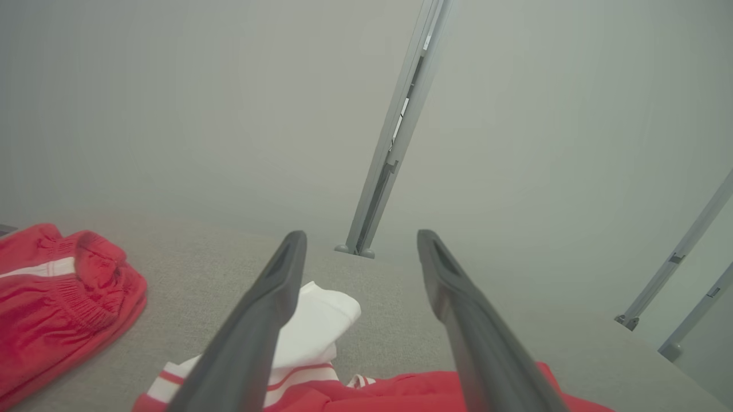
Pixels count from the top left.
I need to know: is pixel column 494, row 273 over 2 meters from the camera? no
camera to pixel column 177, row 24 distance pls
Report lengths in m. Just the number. 0.546
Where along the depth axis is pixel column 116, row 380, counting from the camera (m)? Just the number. 0.192
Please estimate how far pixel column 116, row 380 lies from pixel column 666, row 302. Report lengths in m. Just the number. 1.416
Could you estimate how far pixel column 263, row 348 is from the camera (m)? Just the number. 0.067
